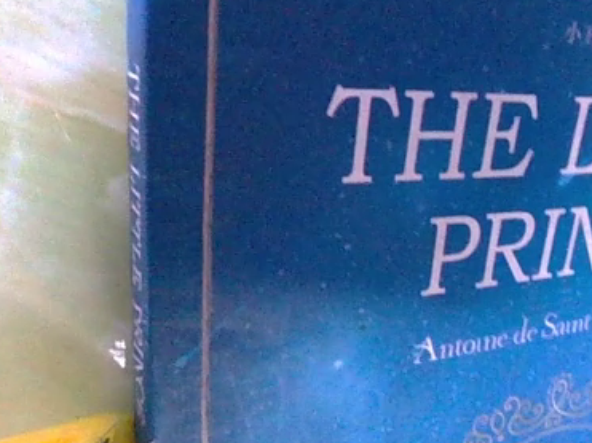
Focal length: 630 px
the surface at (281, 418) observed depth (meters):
0.091
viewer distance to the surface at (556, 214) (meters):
0.097
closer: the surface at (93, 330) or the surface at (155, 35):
surface at (155, 35)
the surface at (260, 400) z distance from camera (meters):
0.088
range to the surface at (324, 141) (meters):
0.077
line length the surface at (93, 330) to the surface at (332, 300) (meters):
0.034
